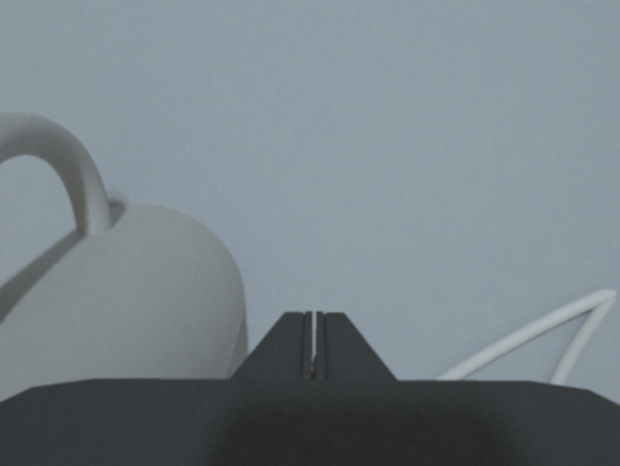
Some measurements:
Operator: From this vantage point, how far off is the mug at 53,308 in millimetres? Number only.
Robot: 121
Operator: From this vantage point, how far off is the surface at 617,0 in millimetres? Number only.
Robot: 170
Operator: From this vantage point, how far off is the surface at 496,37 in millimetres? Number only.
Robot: 174
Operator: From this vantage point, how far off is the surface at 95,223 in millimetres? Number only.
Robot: 165
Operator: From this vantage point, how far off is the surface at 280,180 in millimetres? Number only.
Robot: 190
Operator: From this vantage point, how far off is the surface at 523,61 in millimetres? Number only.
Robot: 176
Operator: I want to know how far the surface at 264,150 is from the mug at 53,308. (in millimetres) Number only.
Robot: 87
